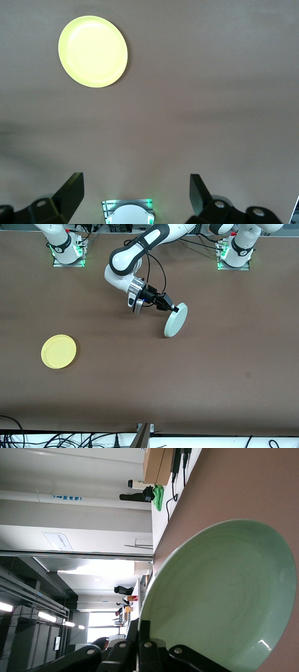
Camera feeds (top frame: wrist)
the yellow plate near (92, 51) camera range = 0.495 meters
the yellow plate near (92, 51) width (real) = 0.188 meters
